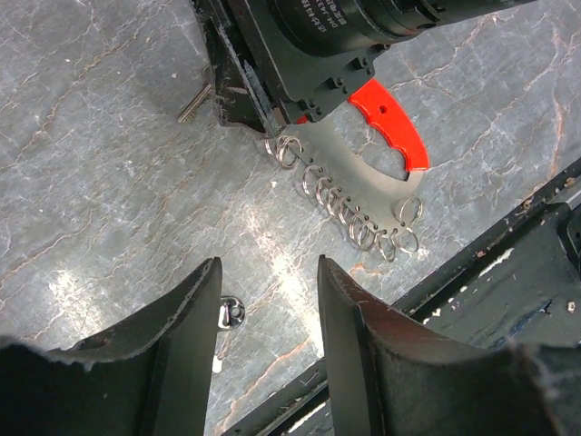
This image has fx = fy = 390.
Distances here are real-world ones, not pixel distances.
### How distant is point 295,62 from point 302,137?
~0.121 m

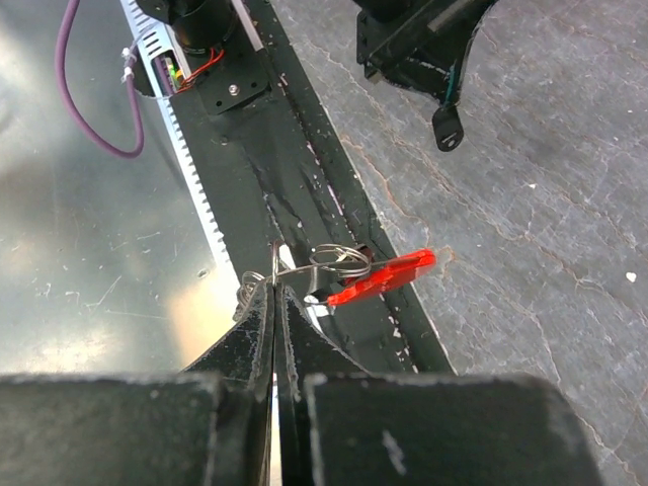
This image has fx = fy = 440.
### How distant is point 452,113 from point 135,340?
~0.343 m

